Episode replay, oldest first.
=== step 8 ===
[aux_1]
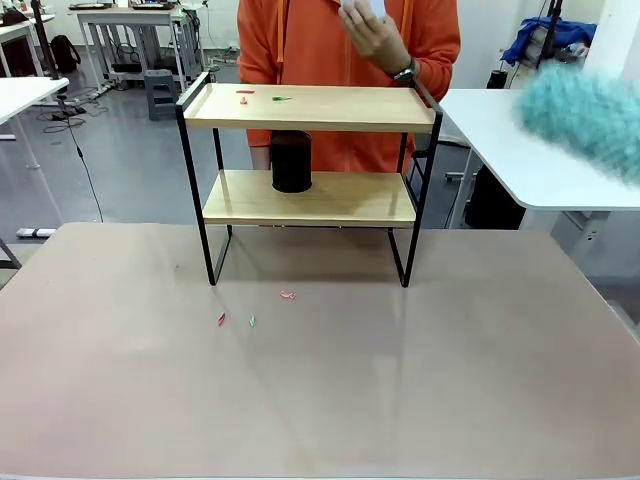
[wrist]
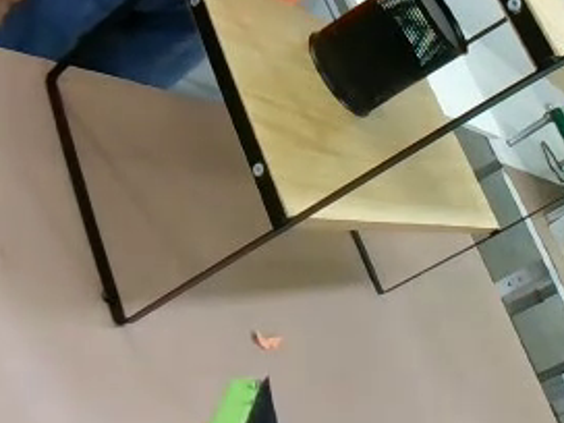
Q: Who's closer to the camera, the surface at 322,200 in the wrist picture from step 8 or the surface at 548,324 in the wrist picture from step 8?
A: the surface at 322,200 in the wrist picture from step 8
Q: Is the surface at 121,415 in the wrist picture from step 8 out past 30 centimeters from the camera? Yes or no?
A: yes
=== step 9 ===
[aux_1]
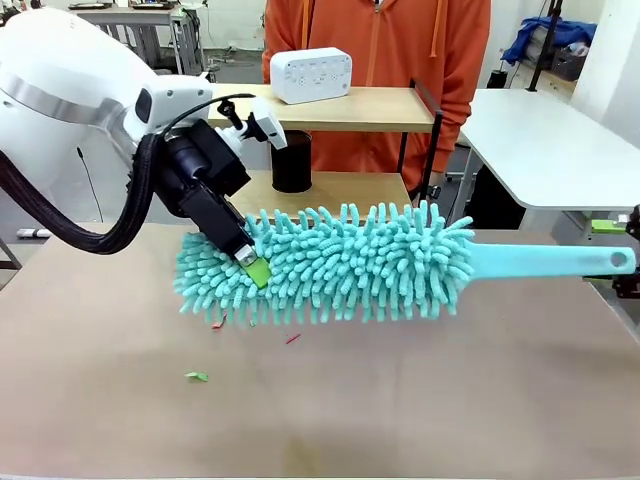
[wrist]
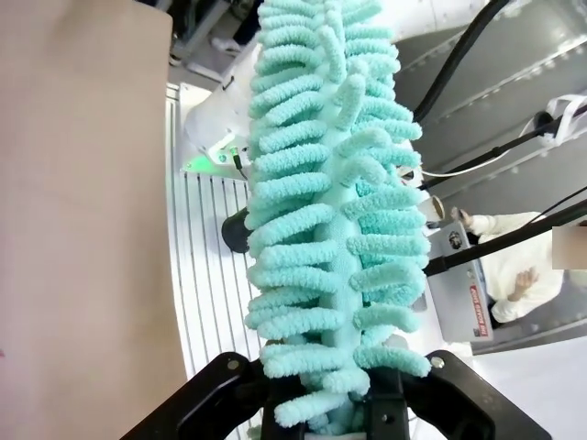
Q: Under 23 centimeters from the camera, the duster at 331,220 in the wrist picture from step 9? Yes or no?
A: yes
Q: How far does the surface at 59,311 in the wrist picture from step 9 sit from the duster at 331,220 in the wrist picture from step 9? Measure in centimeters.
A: 33.9 centimeters
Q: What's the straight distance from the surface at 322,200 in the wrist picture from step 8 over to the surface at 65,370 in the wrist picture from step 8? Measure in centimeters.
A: 19.8 centimeters
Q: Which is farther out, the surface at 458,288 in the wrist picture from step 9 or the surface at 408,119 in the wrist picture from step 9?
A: the surface at 458,288 in the wrist picture from step 9
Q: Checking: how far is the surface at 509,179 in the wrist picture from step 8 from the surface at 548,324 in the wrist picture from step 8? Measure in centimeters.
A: 38.5 centimeters
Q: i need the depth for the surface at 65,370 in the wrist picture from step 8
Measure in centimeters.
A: 46.5 centimeters
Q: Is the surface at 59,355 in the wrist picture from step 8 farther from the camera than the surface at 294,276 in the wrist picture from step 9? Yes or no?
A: yes
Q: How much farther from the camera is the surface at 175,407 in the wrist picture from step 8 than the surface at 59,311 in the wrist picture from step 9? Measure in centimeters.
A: 23.6 centimeters
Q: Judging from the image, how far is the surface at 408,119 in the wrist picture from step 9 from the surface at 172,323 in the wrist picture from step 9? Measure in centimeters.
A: 37.4 centimeters
